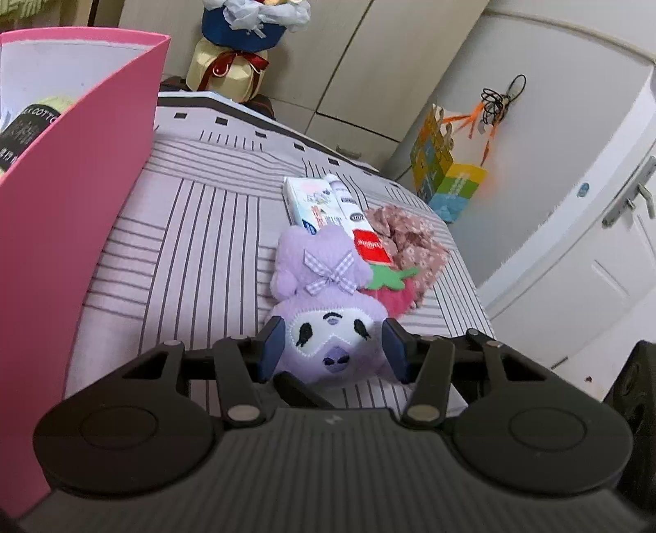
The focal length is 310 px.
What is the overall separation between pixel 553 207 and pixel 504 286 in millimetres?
233

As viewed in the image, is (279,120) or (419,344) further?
(279,120)

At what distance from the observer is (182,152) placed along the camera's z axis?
266 mm

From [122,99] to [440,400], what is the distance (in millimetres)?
195

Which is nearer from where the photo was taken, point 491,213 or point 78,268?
point 78,268

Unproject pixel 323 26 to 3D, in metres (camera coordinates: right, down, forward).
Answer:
(-0.023, -0.668, 0.718)

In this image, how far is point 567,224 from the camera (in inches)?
20.28

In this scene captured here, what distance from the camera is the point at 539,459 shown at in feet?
0.125

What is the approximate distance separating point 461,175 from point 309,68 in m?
0.562

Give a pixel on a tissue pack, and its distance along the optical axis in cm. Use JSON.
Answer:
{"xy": [308, 201], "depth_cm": 25.7}

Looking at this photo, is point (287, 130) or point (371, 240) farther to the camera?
point (287, 130)

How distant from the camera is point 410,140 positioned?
3.436 ft

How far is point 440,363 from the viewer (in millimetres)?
85

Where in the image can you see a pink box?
(61, 229)

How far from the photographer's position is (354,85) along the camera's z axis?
0.887 meters

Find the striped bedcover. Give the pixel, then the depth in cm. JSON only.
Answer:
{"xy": [197, 245], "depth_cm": 20.8}

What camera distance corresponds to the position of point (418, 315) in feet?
0.868

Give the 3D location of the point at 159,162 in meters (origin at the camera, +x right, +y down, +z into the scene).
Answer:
(-0.158, -0.084, 0.242)

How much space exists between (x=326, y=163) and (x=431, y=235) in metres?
0.184

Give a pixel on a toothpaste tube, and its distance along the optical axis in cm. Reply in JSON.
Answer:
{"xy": [361, 226], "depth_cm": 27.0}

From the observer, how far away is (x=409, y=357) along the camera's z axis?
10.8 cm
